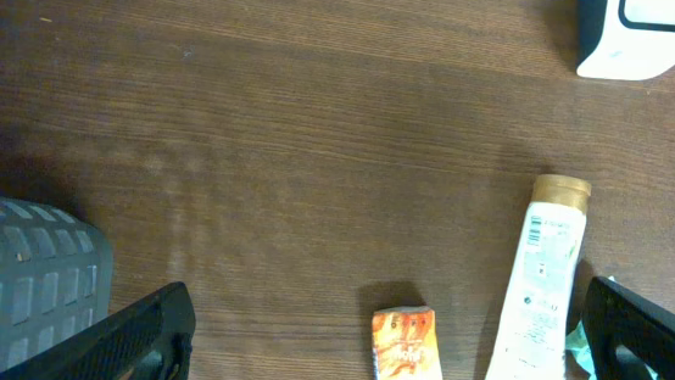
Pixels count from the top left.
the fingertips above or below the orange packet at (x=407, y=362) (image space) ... above
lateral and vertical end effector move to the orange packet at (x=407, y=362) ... right by 1.4 cm / down by 22.0 cm
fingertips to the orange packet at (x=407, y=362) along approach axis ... 15.0 cm
